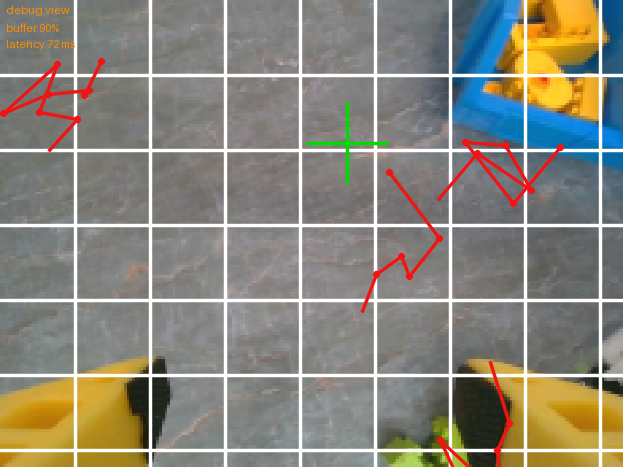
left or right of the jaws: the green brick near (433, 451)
Right
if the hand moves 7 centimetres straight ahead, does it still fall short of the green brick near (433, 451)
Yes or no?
Yes
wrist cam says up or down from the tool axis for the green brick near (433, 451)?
Down
